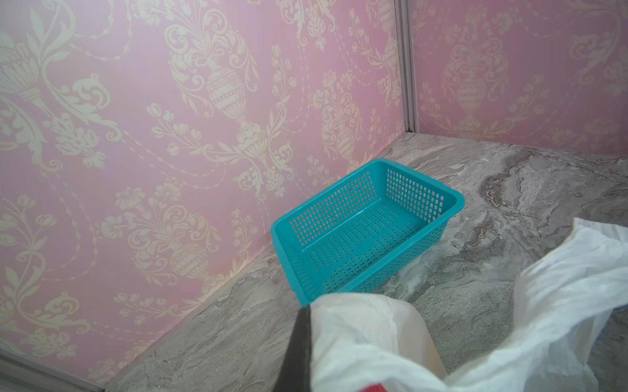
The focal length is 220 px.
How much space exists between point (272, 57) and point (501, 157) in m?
0.658

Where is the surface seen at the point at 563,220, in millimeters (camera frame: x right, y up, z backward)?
(484, -44, -432)

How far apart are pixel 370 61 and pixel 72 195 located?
0.813 meters

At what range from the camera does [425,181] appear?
0.496m

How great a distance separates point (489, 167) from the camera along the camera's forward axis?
59.8cm

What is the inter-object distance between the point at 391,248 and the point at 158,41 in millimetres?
623

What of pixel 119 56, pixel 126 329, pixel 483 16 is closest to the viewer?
pixel 119 56

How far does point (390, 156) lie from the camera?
0.804 m

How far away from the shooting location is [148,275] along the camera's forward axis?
0.517m

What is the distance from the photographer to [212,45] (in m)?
0.458

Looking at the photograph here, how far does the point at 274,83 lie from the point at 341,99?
0.753 ft

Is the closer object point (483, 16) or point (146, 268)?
point (146, 268)

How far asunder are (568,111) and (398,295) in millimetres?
630

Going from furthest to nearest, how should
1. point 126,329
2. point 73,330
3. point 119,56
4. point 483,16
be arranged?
point 483,16, point 126,329, point 73,330, point 119,56

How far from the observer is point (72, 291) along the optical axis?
0.442m

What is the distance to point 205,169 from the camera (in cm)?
52.2

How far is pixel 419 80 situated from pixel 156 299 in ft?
3.394

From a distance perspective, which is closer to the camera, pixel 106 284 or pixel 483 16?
pixel 106 284

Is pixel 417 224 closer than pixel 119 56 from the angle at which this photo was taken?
No

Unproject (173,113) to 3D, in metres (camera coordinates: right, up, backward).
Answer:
(-0.293, 0.161, -0.454)

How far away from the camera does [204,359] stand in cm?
47.2

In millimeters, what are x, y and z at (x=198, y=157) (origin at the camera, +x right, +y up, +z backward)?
(-267, 83, -507)

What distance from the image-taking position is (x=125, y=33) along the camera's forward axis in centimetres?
37.9
